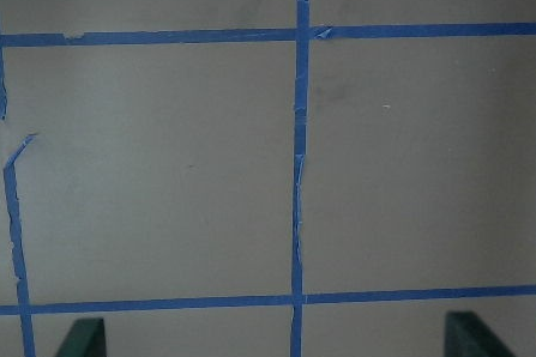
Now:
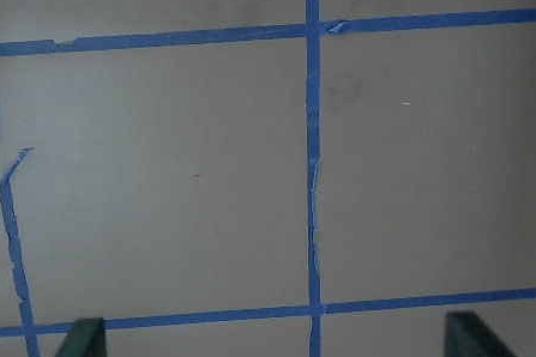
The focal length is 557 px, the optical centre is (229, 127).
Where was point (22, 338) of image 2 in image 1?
[17, 317]
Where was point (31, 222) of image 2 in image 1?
[33, 204]
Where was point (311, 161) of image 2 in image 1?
[297, 156]
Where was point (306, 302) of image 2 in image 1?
[288, 292]
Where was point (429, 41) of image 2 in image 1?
[410, 49]
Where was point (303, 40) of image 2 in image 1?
[293, 43]
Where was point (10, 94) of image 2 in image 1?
[19, 82]
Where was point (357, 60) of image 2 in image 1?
[343, 64]
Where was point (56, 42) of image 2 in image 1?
[66, 36]
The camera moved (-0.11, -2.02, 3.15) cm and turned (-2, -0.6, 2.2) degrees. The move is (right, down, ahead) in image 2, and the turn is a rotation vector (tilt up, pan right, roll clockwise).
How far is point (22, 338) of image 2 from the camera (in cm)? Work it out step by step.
In image 1: (17, 317)
Lens distortion: small
Corrected for the turn = (17, 317) rotated by (2, 0.6, -2.2) degrees = (33, 303)
Parallax in y = 303 - 338 = -35 px
Pixels from centre = 303 - 127 = 176 px
Depth = (focal length * move down - pixels from centre * move ahead) / parallax = (557 * (-2.02) - 176 * 3.15) / (-35) = (-1125.14 - 554.4) / (-35) = -1679.54 / (-35) = 48.0 cm
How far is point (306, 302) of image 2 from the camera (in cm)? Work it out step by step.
In image 1: (288, 292)
Lens distortion: small
Corrected for the turn = (288, 292) rotated by (2, 0.6, -2.2) degrees = (299, 269)
Parallax in y = 269 - 302 = -33 px
Pixels from centre = 269 - 127 = 142 px
Depth = (focal length * move down - pixels from centre * move ahead) / parallax = (557 * (-2.02) - 142 * 3.15) / (-33) = (-1125.14 - 447.3) / (-33) = -1572.44 / (-33) = 47.6 cm
